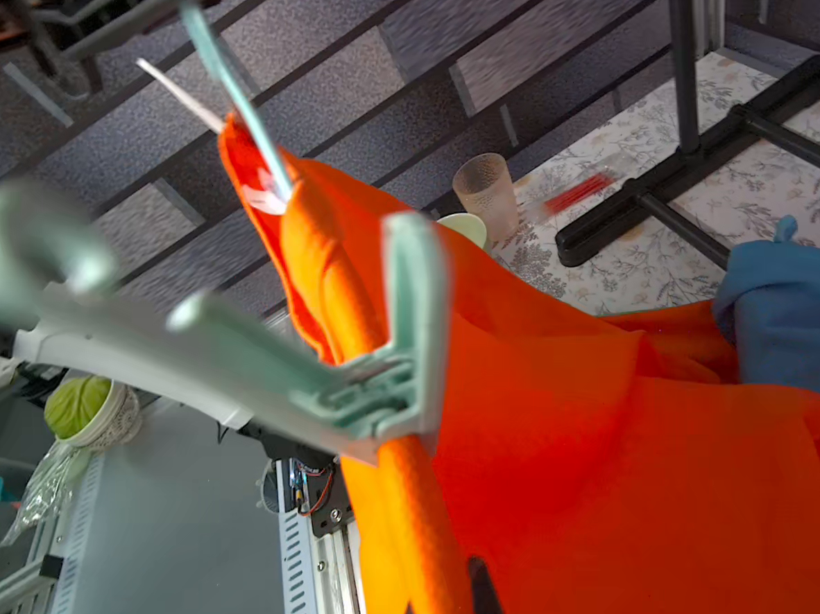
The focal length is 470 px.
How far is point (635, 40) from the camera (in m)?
0.742
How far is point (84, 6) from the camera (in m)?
0.154
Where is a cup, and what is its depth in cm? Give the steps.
Pixel: (481, 183)
Opposite edges: (471, 159), (511, 234)
Size in pixels = sqrt((511 - 471)^2 + (234 - 159)^2) = 85 px
Actual size ≈ 11.4 cm
Distance = focal length * actual size / size in pixels = 470 * 11.4 / 85 = 63.0 cm
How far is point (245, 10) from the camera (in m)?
0.549
